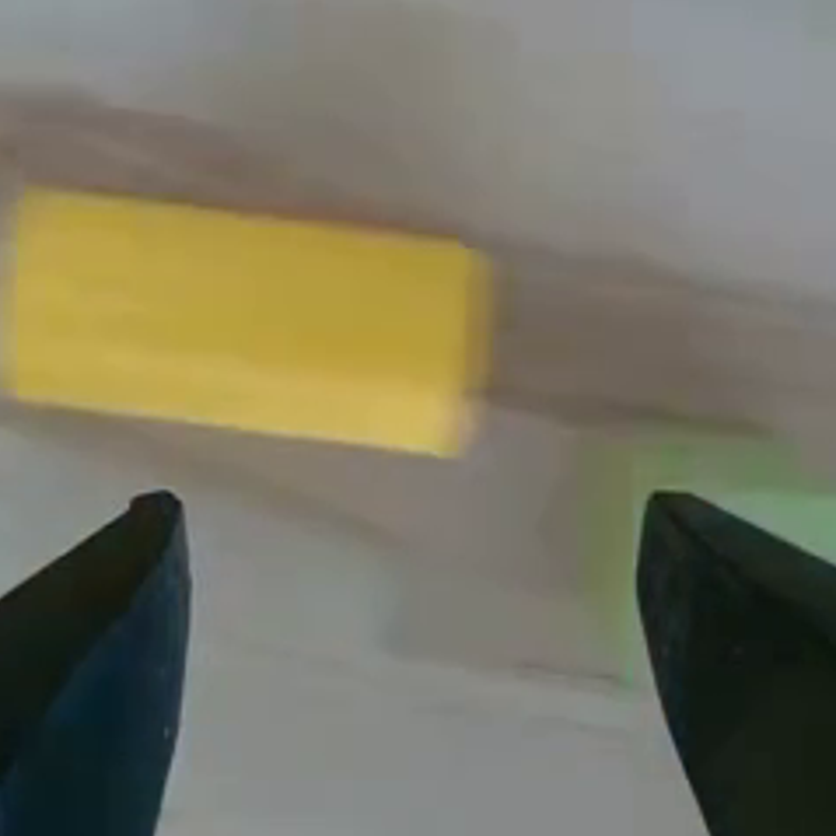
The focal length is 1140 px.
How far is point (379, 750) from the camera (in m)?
0.18
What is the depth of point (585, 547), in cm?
17.6
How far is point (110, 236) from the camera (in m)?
0.14
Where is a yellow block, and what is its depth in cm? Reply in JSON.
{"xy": [243, 320], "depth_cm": 14.3}
